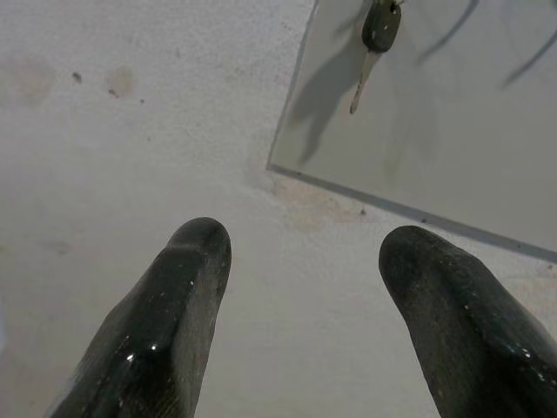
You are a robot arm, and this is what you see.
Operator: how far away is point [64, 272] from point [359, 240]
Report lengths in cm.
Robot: about 31.0 cm
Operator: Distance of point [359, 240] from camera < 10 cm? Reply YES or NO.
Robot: NO
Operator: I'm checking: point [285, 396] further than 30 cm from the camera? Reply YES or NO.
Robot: YES
